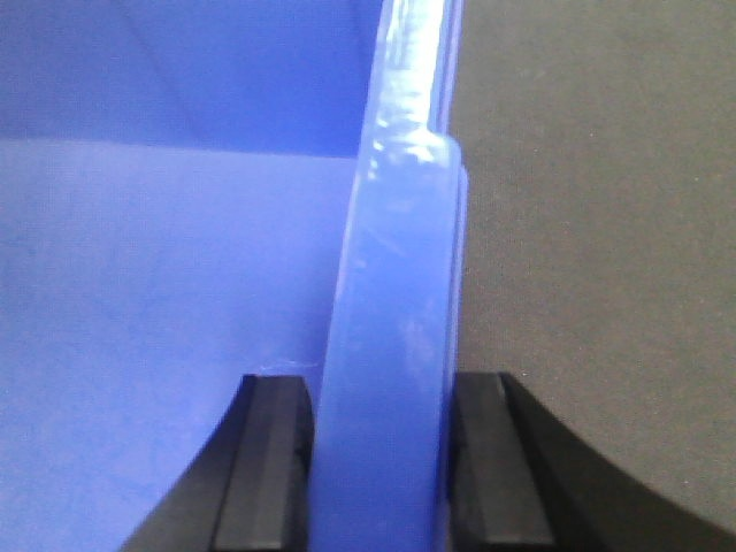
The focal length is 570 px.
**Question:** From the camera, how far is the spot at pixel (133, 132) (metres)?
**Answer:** 0.316 metres.

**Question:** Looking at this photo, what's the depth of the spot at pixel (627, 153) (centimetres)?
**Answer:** 51.7 centimetres.

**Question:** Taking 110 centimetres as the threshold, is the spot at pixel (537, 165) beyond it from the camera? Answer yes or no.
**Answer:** No.

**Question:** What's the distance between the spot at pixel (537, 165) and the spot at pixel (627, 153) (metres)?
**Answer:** 0.082 metres.

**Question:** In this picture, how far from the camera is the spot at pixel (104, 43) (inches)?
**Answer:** 9.8 inches.

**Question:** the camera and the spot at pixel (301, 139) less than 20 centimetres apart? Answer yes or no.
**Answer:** No.

